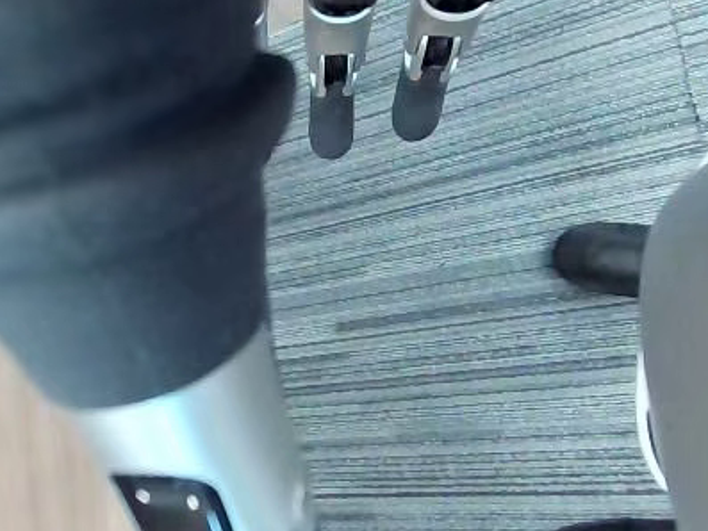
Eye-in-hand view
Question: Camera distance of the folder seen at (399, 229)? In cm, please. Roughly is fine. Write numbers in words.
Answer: Not in the image

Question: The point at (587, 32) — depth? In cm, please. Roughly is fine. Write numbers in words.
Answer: Fifty-seven centimetres

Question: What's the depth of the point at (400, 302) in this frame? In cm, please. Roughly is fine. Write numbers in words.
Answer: Sixty-two centimetres

